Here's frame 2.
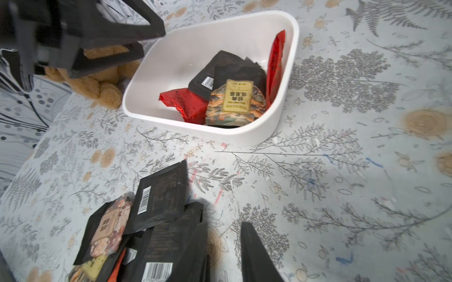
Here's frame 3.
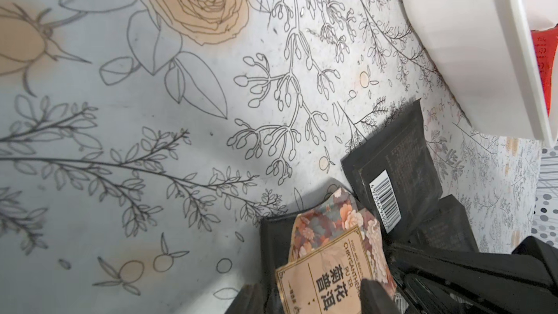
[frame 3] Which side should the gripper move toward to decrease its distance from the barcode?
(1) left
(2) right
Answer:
2
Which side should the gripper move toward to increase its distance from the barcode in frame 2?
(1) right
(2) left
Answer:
1
